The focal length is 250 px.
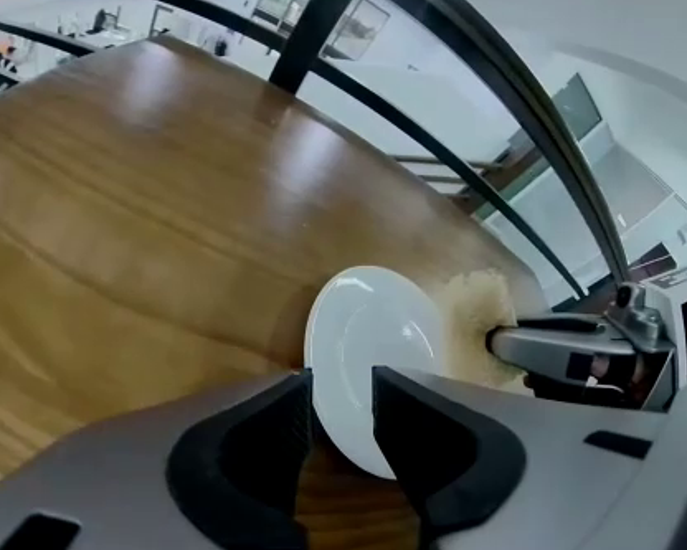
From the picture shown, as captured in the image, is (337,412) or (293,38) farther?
(293,38)

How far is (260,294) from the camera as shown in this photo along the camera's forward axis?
0.490ft

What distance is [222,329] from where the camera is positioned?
0.413 feet

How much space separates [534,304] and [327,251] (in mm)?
525

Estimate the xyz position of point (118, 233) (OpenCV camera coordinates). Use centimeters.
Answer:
(-12.7, -2.0, 11.2)

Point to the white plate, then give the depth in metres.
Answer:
(370, 339), 0.180 metres

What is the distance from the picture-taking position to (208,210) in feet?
0.511

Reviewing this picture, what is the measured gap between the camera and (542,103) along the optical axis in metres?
0.342

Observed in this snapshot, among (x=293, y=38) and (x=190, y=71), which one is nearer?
(x=190, y=71)

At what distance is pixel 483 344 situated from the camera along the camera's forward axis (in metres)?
0.180

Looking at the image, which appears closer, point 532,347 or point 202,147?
point 532,347

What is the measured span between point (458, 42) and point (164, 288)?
519mm

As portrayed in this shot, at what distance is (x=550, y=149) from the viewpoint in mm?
422

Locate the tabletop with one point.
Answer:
(65, 251)

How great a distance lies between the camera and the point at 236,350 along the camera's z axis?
0.125m

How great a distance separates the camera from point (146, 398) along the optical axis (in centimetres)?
9.0

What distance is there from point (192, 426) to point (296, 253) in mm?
136

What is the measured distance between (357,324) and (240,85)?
0.330 metres

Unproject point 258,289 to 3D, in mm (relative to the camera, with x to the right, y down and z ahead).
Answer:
(-52, 10, 150)
